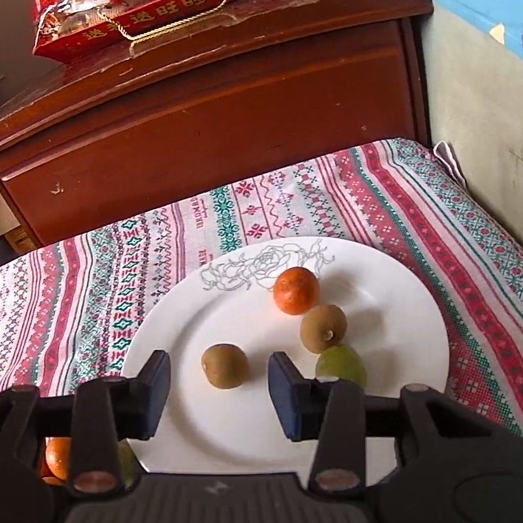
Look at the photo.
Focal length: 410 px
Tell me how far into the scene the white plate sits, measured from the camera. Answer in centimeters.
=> 22.5 cm
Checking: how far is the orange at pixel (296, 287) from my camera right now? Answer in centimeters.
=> 25.3 cm
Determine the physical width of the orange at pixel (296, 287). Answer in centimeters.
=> 3.0 cm
